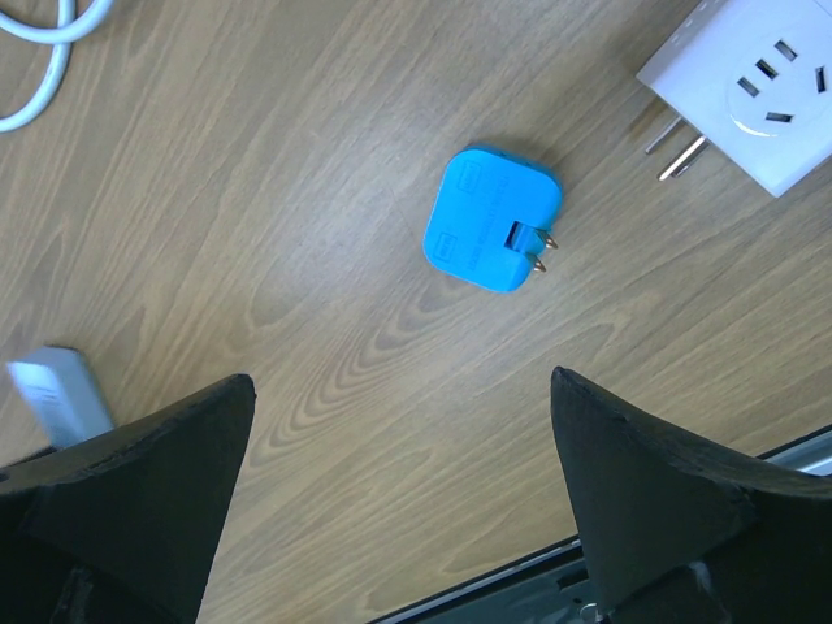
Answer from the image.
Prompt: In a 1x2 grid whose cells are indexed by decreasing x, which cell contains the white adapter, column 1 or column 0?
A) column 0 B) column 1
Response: A)

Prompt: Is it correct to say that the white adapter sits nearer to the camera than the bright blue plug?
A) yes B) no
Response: A)

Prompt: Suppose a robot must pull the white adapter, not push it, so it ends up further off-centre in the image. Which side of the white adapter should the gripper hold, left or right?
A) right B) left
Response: A)

